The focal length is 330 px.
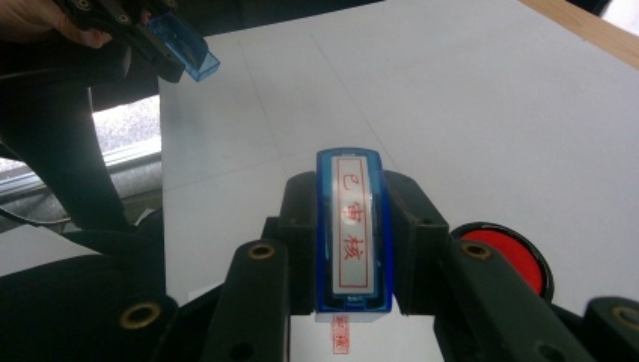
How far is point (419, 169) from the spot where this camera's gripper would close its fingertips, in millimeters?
188

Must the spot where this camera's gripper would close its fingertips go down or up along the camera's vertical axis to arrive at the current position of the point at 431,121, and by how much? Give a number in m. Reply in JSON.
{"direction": "up", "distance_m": 0.064}

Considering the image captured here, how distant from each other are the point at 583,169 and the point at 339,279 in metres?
0.289

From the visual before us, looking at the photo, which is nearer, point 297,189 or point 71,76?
point 297,189

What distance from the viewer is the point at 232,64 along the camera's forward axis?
0.399 meters

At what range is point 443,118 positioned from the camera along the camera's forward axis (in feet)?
1.050

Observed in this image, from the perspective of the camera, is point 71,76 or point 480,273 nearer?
point 480,273

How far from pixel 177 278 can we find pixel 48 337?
83mm

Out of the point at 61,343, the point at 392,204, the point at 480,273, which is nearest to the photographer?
the point at 480,273

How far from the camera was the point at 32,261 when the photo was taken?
25.3 cm

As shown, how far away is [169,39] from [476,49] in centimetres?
33.8

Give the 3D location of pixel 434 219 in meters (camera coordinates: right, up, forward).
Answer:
(0.027, -0.009, 0.076)

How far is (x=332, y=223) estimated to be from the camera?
88 mm

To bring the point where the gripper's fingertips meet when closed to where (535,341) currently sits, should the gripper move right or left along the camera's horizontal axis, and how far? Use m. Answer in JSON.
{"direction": "right", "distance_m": 0.023}

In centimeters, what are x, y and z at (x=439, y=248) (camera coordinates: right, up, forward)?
(2.8, -1.6, 7.5)

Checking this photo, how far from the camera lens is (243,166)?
29.7cm

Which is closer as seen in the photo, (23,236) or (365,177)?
(365,177)

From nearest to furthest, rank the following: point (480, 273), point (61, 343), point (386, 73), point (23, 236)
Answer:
point (480, 273), point (61, 343), point (23, 236), point (386, 73)

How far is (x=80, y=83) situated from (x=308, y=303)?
0.333 meters

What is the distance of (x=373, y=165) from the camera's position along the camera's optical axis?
97mm

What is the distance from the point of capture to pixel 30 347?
0.204m

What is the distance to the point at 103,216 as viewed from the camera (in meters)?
0.433

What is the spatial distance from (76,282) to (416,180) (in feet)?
0.897

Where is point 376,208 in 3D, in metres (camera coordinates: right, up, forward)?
(0.016, -0.008, 0.089)

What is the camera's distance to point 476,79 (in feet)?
1.161

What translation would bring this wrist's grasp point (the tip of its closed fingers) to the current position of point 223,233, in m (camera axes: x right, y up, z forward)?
(-0.083, -0.035, 0.143)

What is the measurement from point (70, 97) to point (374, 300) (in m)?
0.364
